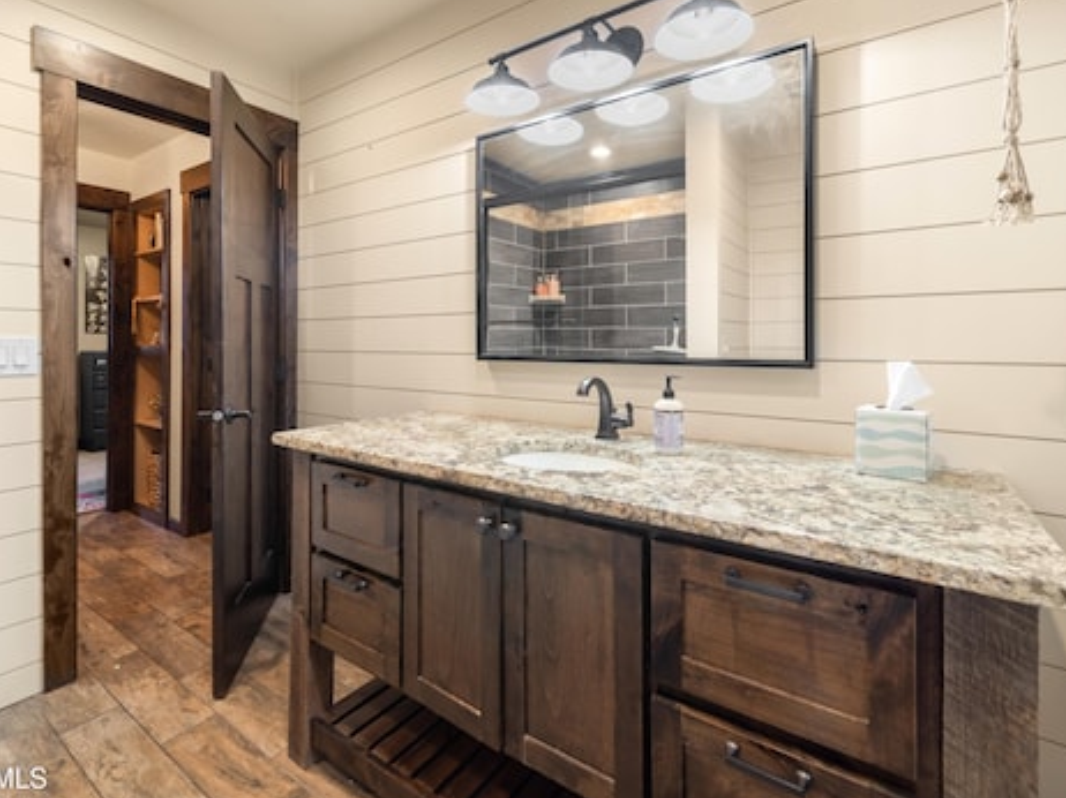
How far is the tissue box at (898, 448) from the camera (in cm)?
122.6
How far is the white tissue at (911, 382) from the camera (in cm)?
123.8
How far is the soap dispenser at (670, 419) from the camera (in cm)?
151.8
